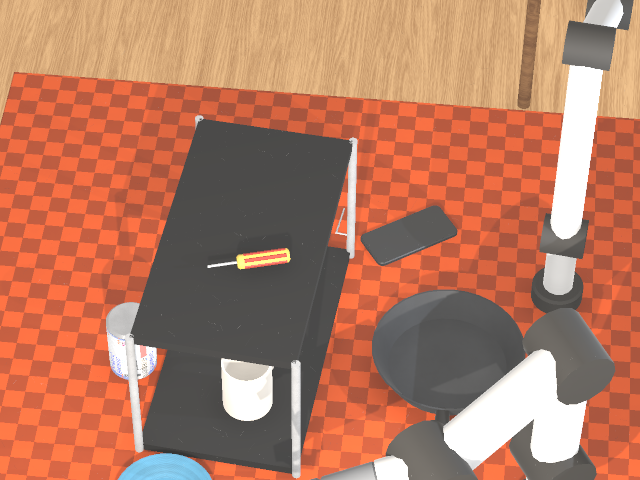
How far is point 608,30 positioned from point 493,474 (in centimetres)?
70.2

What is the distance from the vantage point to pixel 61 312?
12.042 ft

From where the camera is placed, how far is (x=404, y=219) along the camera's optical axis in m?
3.793

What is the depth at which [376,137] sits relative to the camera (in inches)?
154.60

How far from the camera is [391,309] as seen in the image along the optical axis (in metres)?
3.620

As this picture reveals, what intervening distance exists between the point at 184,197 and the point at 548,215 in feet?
1.877

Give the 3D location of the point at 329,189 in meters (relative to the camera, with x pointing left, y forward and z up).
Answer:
(-0.014, 3.479, 0.077)

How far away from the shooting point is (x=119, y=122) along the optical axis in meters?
3.947

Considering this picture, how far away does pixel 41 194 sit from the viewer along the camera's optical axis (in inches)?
151.05

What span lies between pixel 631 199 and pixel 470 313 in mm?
385

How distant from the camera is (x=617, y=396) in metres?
3.566

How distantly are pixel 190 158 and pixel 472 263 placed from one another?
52.7cm

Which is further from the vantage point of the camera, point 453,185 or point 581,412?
point 453,185

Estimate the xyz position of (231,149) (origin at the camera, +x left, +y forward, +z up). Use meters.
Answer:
(0.136, 3.532, 0.140)

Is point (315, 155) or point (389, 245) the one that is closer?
point (315, 155)

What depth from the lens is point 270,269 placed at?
11.069 feet

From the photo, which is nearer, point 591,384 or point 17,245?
point 591,384
